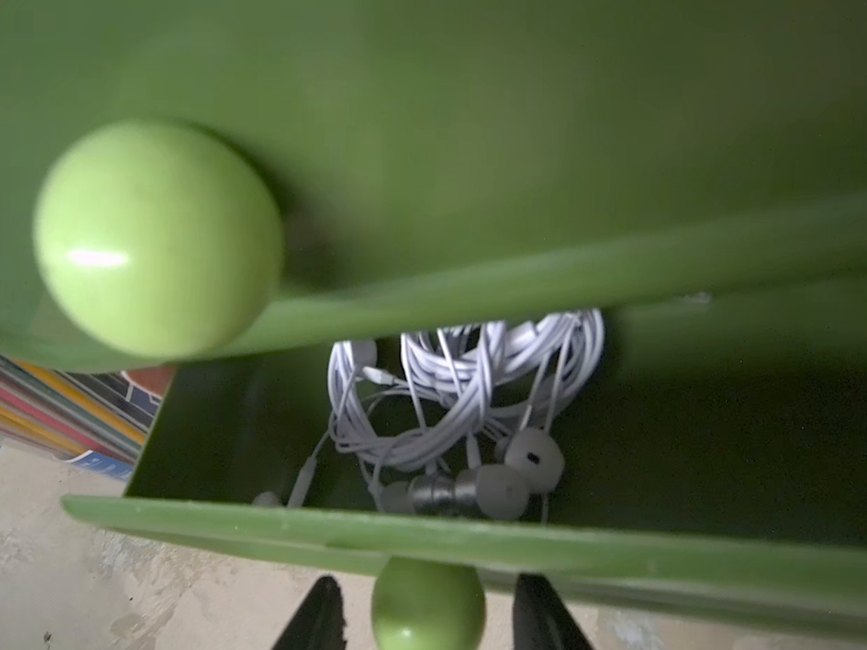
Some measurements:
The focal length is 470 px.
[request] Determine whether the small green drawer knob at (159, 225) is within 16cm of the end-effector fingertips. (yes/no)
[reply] Yes.
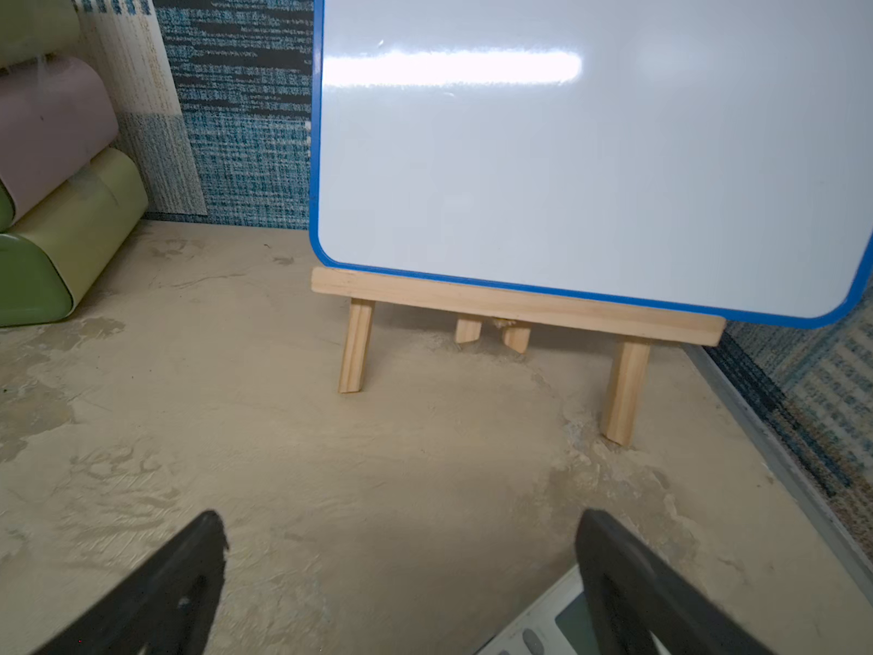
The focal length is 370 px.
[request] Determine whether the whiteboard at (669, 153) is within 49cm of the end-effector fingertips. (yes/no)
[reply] Yes.
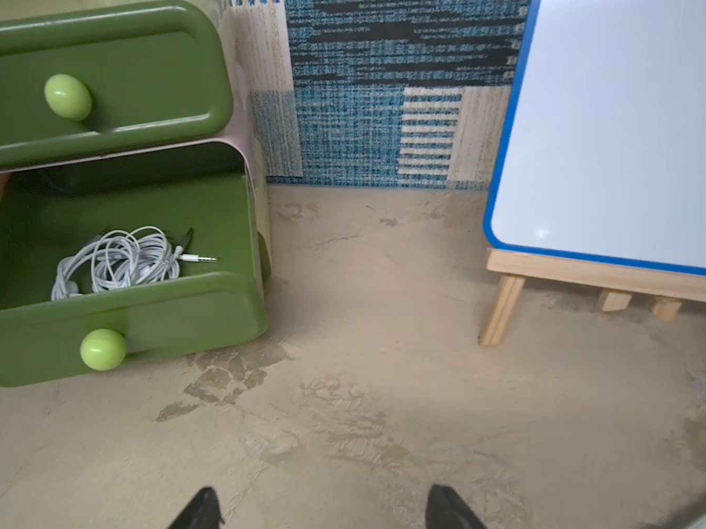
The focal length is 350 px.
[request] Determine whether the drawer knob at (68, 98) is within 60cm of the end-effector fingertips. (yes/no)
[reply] Yes.
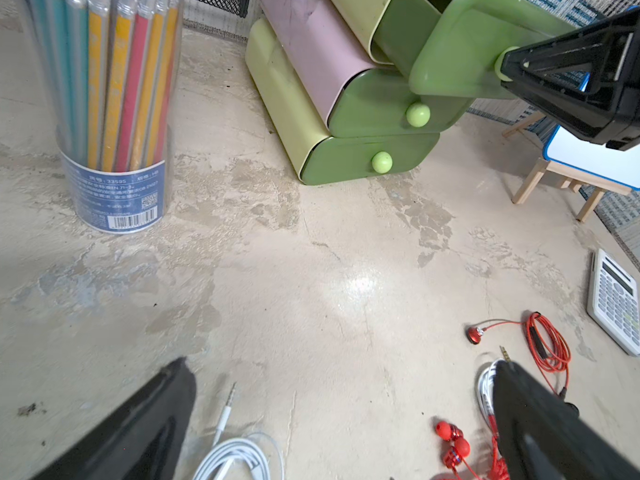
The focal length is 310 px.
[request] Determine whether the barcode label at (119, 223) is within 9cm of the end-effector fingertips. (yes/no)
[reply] No.
